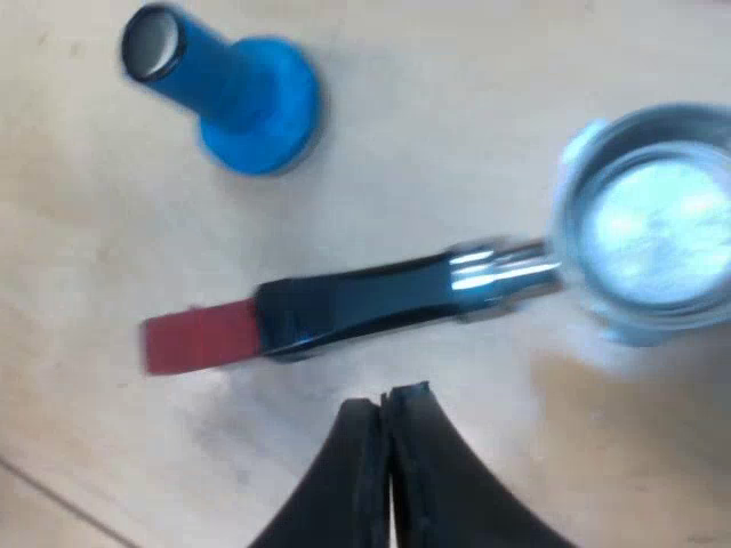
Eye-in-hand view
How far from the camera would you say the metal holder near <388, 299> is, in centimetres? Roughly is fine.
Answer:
22 centimetres
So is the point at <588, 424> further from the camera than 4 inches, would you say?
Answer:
Yes
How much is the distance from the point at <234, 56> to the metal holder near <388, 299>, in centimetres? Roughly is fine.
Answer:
9 centimetres
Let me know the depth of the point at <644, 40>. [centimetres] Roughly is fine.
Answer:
22 centimetres
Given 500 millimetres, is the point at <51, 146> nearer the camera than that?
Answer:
Yes
